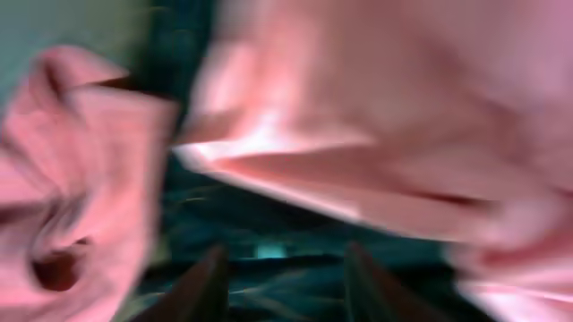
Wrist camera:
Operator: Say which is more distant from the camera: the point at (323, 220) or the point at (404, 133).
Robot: the point at (323, 220)
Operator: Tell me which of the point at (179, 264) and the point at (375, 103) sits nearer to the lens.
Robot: the point at (375, 103)
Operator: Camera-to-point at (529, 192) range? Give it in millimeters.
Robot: about 117 millimeters
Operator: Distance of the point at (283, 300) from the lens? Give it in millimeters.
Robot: about 169 millimeters
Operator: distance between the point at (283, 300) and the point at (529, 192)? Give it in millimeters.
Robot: about 132 millimeters
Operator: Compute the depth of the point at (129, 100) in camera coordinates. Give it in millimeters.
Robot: about 170 millimeters
